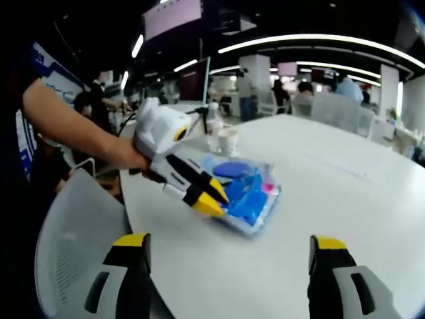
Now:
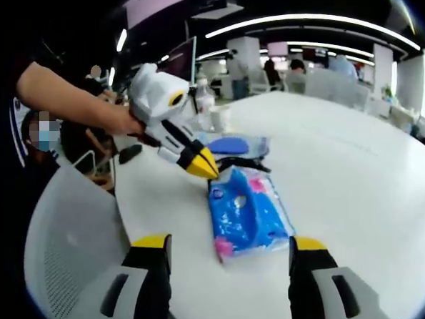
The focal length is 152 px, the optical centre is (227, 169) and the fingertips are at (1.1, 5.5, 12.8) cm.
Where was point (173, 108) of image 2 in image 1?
[179, 142]
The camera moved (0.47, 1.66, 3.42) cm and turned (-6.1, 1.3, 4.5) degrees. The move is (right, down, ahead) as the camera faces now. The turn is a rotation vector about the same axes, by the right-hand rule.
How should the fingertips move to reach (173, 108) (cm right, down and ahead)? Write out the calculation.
In image 1: (179, 142)
Lens distortion: too large to triangulate
Depth by eye ≈ 20.3 cm
Right of the camera ≈ -8.0 cm
Down from the camera ≈ -9.1 cm
From the fingertips = (right, down, depth) − fingertips = (-8.0, -9.1, 20.3) − (1.1, 5.5, 12.8) = (-9.1, -14.6, 7.5) cm
Between the fingers? no
